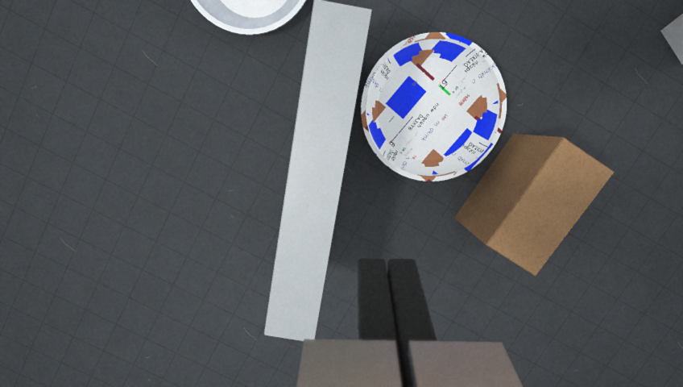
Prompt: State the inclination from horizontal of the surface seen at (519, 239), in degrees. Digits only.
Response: 0

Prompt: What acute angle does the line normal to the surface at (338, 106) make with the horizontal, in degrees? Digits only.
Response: 90

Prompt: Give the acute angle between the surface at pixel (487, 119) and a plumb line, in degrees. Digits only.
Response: 33

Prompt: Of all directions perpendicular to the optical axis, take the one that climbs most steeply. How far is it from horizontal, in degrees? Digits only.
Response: 10

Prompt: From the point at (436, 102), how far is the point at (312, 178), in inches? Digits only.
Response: 6

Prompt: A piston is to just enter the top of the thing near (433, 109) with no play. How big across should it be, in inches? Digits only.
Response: 4

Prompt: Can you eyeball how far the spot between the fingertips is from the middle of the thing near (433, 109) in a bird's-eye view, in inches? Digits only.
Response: 3

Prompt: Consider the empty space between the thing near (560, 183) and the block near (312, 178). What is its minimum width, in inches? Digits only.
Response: 4

